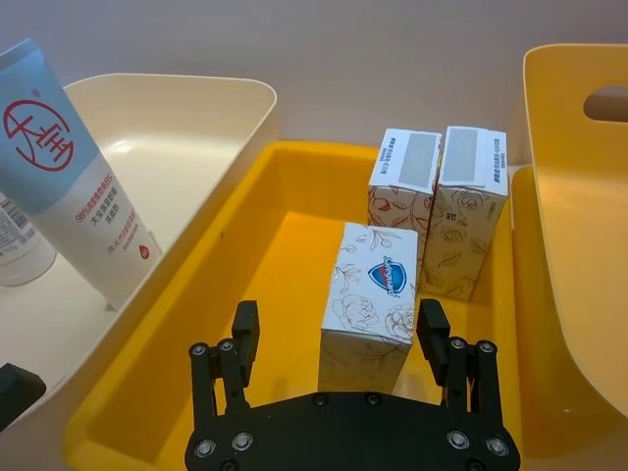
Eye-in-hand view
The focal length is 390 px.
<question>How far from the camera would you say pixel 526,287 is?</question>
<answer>Approx. 17.1 centimeters</answer>
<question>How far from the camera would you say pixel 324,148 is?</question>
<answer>Approx. 29.8 centimeters</answer>
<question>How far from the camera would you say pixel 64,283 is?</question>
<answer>Approx. 31.6 centimeters</answer>
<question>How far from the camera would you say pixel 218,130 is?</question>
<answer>Approx. 42.7 centimeters</answer>
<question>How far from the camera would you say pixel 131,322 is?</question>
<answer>Approx. 19.5 centimeters</answer>
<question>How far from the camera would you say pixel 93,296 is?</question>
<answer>Approx. 30.3 centimeters</answer>
